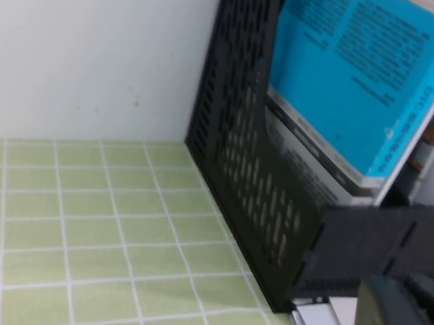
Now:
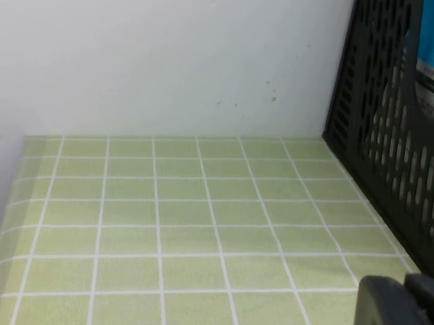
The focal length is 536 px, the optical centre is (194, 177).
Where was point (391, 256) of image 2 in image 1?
[236, 275]
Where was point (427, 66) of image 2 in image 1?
[276, 94]
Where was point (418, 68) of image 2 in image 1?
[269, 94]
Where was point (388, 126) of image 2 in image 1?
[241, 146]
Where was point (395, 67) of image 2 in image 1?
[249, 89]
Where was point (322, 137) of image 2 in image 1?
[184, 142]
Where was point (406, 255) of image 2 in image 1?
[249, 273]
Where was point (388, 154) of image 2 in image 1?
[240, 172]
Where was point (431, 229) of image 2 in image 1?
[272, 252]
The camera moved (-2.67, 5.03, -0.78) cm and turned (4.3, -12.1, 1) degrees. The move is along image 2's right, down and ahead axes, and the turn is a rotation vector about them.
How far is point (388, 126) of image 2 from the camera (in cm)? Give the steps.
Match in image 1: (241, 146)
Lens distortion: small
With the camera's turn undone = (241, 146) rotated by (-4.3, 12.1, -1) degrees = (359, 184)
Disparity in y = 184 - 126 = 58 px
Pixels from centre = 184 - 177 = 7 px
Depth = (focal length * move down - pixels from centre * move ahead) / disparity = (536 * 5.03 - 7 * (-0.78)) / 58 = (2696.08 - (-5.46)) / 58 = 2701.54 / 58 = 46.6 cm
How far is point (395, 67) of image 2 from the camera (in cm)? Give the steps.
Match in image 1: (249, 89)
Lens distortion: small
With the camera's turn undone = (249, 89) rotated by (-4.3, 12.1, -1) degrees = (365, 125)
Disparity in y = 125 - 67 = 58 px
Pixels from centre = 125 - 177 = -52 px
Depth = (focal length * move down - pixels from centre * move ahead) / disparity = (536 * 5.03 - (-52) * (-0.78)) / 58 = (2696.08 - 40.56) / 58 = 2655.52 / 58 = 45.8 cm
